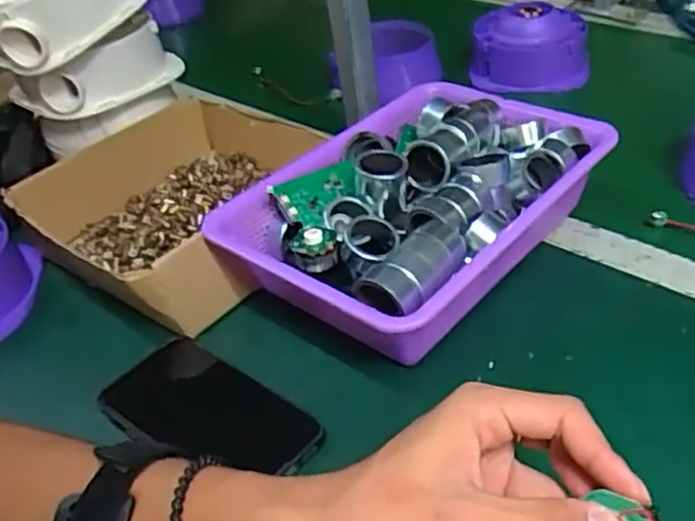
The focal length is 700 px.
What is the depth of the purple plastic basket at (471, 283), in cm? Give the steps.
Opposite edges: (203, 232), (617, 133)
Real size parallel to the image plane ≈ 32.2 cm
Size in pixels = √((617 - 203)² + (232 - 133)²) = 426 px
Distance = focal length · real size / size in pixels = 700 · 32.2 / 426 = 52.9 cm
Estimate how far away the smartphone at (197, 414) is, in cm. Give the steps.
Opposite edges: (129, 369), (295, 473)
Real size parallel to the image plane ≈ 12.4 cm
Size in pixels = √((295 - 129)² + (473 - 369)²) = 196 px
Distance = focal length · real size / size in pixels = 700 · 12.4 / 196 = 44.3 cm
